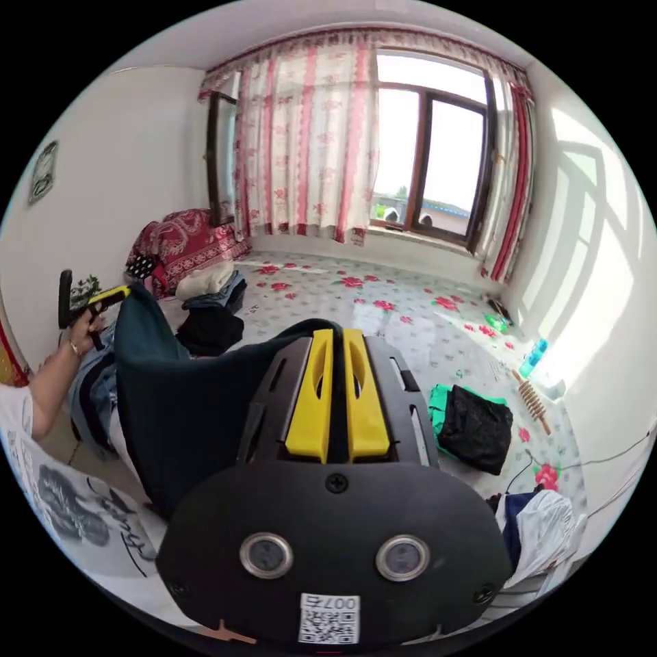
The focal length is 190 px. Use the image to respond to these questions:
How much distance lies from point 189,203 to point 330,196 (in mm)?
1628

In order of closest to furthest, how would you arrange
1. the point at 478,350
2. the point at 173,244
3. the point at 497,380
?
1. the point at 497,380
2. the point at 478,350
3. the point at 173,244

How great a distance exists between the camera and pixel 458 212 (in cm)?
141.2

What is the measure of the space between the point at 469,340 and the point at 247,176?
7.700 ft

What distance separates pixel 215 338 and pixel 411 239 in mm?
1724

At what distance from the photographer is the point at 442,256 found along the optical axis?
154.9cm

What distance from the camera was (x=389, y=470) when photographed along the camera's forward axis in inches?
1.81

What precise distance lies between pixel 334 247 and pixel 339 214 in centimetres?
34.5

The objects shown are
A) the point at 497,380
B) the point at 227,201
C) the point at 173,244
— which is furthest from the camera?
the point at 227,201

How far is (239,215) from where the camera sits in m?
1.65

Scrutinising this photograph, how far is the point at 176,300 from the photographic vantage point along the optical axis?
1.15 meters

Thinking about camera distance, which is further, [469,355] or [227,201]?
[227,201]

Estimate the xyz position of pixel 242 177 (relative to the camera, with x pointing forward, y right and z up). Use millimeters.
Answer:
(1402, -867, 1558)

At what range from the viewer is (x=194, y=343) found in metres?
0.78

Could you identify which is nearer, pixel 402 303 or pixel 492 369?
pixel 492 369

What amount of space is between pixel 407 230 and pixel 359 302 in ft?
3.45

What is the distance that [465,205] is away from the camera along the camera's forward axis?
1334 millimetres

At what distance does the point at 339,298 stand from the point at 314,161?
1280 millimetres

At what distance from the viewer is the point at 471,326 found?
1.13 m

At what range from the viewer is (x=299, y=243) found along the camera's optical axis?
1.84 metres

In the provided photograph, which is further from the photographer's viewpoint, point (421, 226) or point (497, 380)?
point (421, 226)

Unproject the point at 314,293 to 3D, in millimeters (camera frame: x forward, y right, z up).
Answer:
(1298, -107, 283)

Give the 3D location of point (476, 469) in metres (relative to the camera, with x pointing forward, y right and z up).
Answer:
(0.427, 0.490, -0.450)
